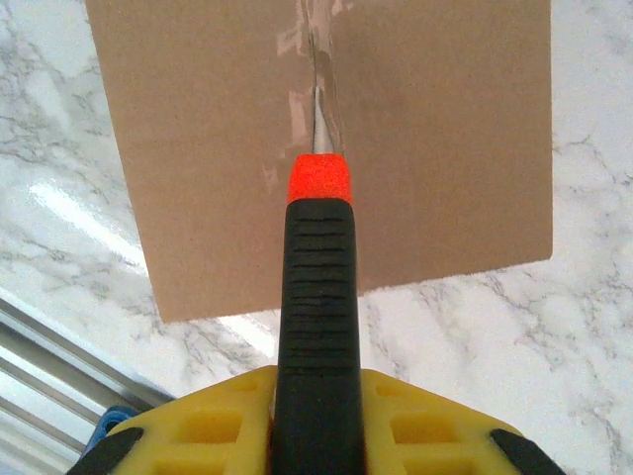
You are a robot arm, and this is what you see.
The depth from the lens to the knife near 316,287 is 72 millimetres.
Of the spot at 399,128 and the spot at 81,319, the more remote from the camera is the spot at 81,319.
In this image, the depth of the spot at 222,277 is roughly 141 millimetres.
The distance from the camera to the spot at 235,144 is 128 millimetres.
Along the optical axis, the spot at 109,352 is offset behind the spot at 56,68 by 42 millimetres.
